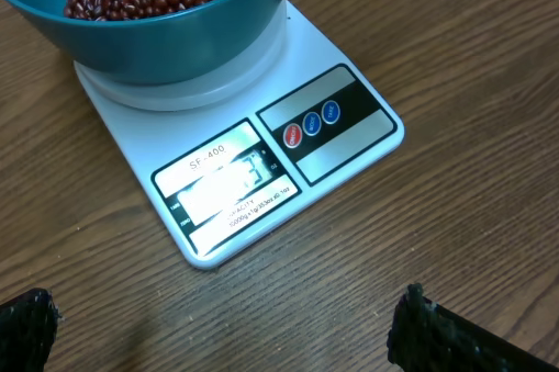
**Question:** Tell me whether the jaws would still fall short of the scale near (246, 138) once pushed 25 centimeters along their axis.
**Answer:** no

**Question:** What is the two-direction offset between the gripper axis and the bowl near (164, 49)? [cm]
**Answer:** 2.9 centimeters to the left; 5.6 centimeters up

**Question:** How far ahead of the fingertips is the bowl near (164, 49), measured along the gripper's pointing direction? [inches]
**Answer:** around 3.9 inches

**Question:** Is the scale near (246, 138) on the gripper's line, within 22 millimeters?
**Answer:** yes

